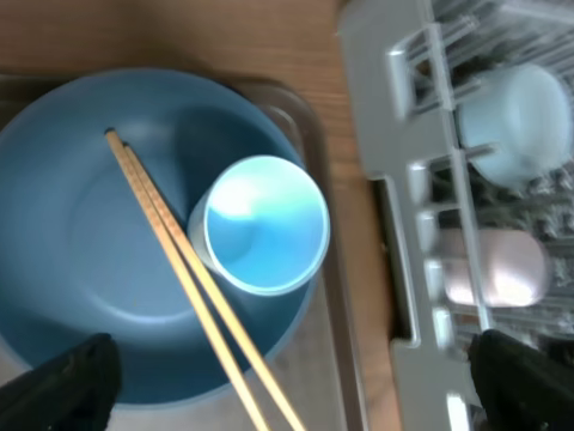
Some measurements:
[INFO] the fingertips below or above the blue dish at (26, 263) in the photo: below
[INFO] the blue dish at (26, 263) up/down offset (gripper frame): down 51 mm
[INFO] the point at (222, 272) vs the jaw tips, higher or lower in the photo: higher
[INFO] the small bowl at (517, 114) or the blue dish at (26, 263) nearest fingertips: blue dish
